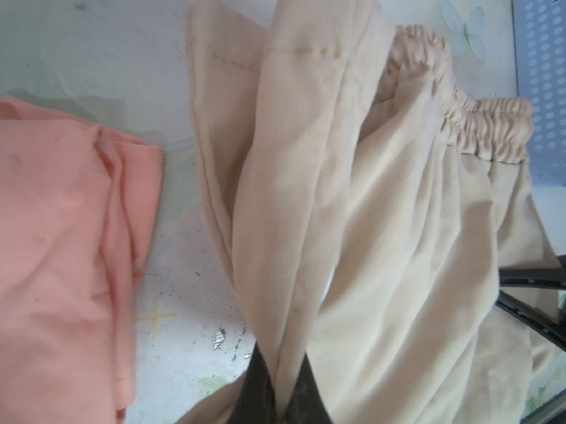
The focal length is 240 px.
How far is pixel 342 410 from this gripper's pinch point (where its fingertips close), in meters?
0.076

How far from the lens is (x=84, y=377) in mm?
156

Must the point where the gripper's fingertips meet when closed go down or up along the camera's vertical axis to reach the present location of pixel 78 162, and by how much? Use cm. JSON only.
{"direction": "up", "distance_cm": 7.9}

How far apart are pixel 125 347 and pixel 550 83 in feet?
2.091

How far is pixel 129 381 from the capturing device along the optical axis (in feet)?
0.575

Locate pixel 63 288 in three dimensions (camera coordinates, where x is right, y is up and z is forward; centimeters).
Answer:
(-14.6, -4.7, 15.8)

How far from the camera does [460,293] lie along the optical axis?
0.172m

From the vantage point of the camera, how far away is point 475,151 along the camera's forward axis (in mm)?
172

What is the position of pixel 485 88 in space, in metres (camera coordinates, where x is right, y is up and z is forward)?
(0.327, 0.188, 0.384)

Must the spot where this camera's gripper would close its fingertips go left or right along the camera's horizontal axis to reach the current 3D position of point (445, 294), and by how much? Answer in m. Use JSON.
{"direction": "right", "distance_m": 0.115}

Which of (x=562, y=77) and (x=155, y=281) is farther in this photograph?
(x=562, y=77)

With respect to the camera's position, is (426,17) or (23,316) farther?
(426,17)

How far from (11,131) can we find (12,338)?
12.4 cm

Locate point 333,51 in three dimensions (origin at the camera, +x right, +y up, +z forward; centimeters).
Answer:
(1.3, 3.9, 6.1)

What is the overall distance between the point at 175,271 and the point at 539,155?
1.851 feet

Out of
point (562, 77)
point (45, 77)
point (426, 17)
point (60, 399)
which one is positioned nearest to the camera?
point (60, 399)

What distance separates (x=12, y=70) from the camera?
0.172 metres

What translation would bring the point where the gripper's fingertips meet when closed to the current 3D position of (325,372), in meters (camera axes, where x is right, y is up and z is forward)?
(0.023, -0.025, 0.023)

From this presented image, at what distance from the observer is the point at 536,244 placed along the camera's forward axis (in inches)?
6.97

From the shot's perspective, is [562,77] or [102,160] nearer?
[102,160]

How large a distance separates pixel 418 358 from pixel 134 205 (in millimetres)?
228

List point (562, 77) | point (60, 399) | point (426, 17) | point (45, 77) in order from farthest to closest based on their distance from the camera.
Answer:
point (562, 77) → point (426, 17) → point (45, 77) → point (60, 399)

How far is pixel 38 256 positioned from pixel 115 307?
0.193ft

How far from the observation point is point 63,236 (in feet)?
0.529

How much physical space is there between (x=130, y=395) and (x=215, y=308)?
0.262 ft

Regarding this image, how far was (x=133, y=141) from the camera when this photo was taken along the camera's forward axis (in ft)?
0.635

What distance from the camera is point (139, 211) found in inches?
7.62
